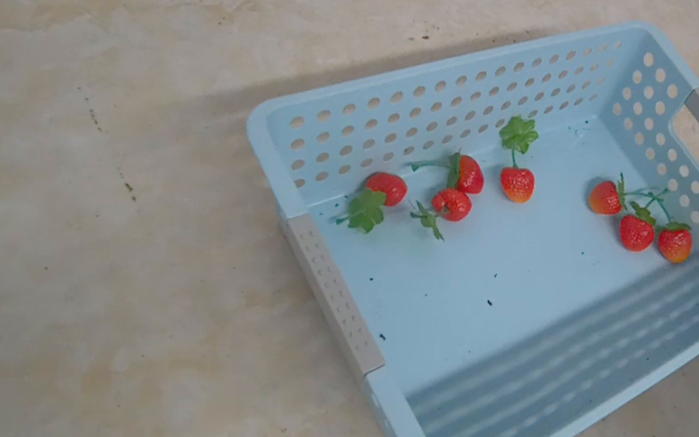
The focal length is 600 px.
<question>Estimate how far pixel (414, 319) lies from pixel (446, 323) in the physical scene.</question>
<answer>about 2cm</answer>
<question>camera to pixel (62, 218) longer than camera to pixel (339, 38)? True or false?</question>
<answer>false</answer>
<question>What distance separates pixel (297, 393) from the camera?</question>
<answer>about 33cm</answer>
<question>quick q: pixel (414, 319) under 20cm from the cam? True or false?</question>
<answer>false</answer>
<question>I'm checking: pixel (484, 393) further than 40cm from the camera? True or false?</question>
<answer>false</answer>
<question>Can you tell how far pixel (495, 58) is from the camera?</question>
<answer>about 37cm</answer>
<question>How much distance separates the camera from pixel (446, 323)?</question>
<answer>about 36cm</answer>
